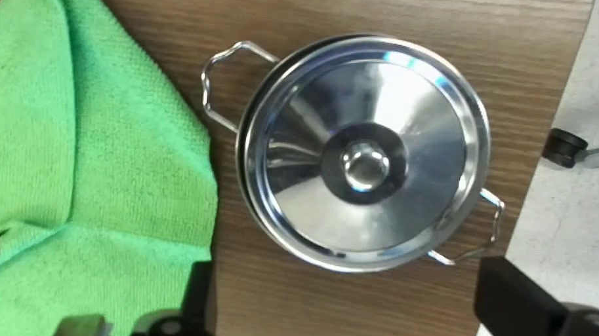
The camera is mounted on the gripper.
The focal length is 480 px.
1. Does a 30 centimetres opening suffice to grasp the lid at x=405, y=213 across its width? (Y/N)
Y
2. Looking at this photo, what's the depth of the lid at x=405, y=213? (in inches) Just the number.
9.2
